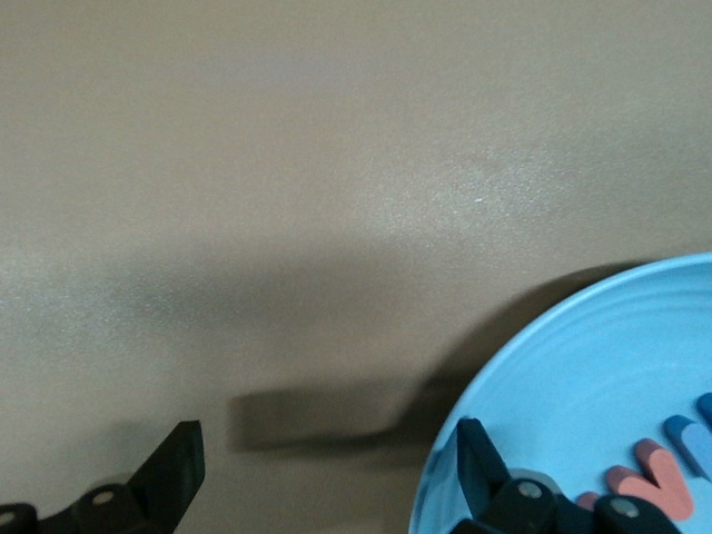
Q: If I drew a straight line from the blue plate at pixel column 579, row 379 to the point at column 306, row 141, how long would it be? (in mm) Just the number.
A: 127
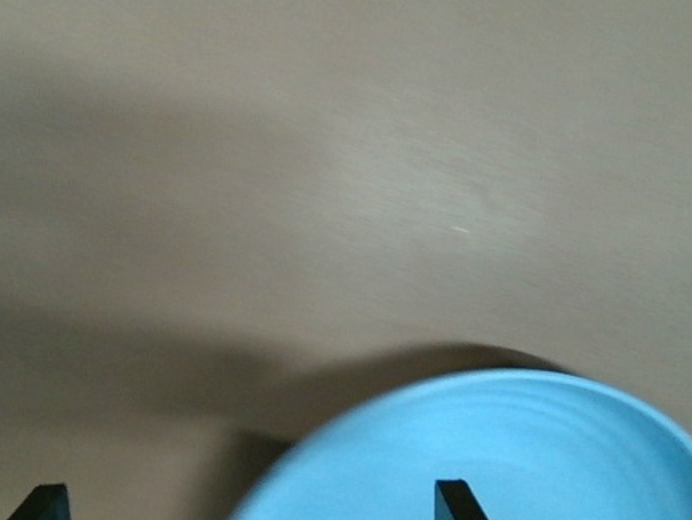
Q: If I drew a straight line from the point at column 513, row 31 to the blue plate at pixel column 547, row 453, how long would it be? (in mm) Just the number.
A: 145
